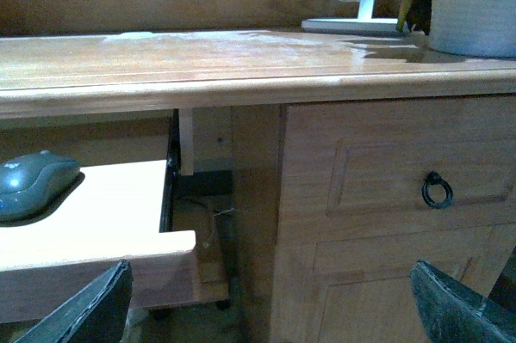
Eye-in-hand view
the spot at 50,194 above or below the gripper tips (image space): above
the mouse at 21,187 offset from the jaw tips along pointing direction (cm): 15.1
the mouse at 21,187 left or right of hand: left
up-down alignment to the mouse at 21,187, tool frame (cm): down: 5.4
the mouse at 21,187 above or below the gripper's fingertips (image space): above
